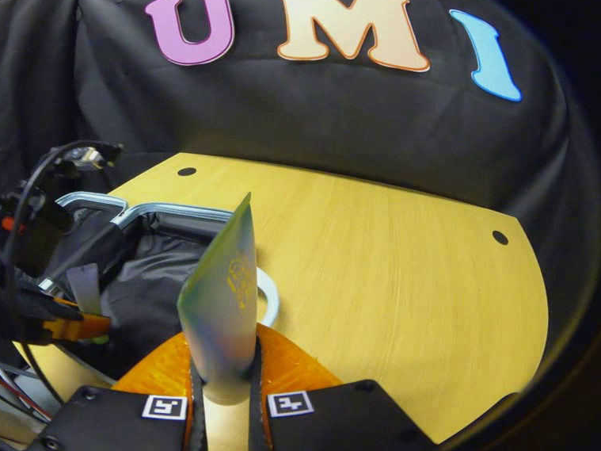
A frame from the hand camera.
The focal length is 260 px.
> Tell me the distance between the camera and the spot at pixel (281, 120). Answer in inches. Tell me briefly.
It's about 24.2 inches away.
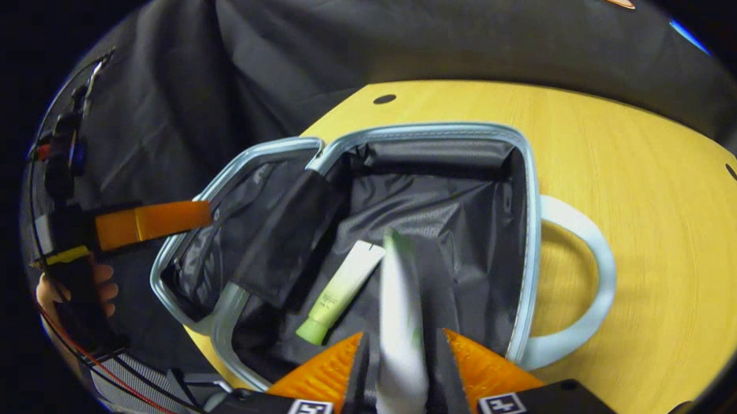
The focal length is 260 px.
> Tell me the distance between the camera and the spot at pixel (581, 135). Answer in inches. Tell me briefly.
It's about 11.2 inches away.
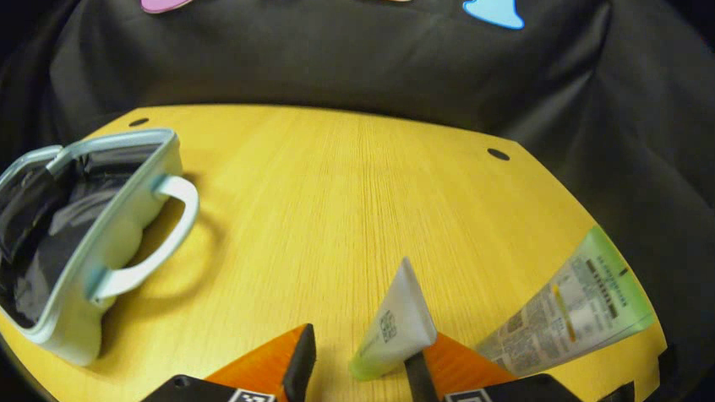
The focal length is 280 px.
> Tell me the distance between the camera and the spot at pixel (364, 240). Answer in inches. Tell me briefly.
It's about 9.7 inches away.
